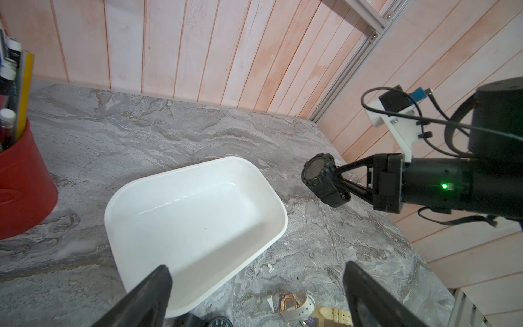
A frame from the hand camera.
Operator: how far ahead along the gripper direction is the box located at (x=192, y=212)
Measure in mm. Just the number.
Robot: 181
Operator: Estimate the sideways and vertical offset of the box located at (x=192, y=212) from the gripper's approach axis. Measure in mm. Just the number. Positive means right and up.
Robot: -108, -115
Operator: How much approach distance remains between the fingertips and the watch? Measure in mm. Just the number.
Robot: 164
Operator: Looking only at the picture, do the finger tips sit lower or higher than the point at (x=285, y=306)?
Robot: higher
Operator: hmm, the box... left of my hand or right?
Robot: left
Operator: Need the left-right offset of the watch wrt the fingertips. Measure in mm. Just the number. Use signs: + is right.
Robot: +90
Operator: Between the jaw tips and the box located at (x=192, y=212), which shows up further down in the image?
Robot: the jaw tips
